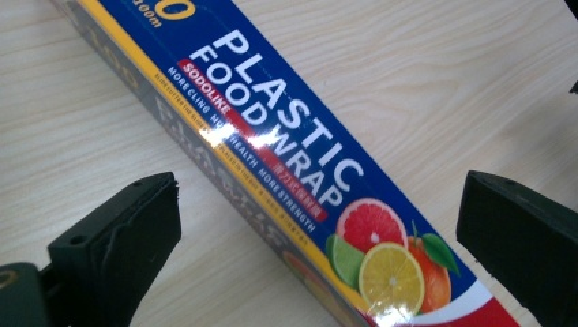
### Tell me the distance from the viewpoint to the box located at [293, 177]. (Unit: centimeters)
11.5cm

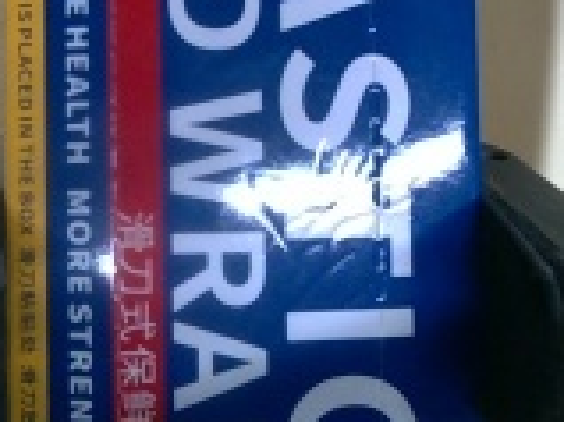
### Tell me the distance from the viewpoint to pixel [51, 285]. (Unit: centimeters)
7.9cm

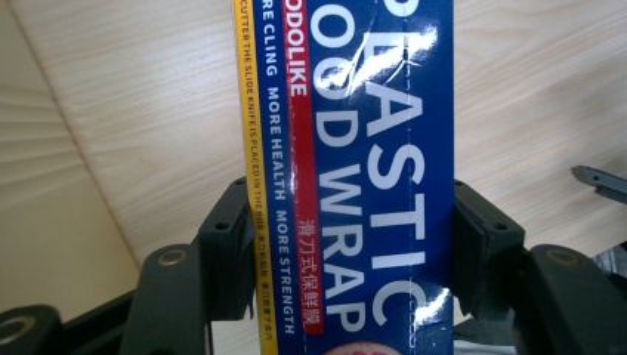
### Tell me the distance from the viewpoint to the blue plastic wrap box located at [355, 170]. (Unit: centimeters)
8.0cm

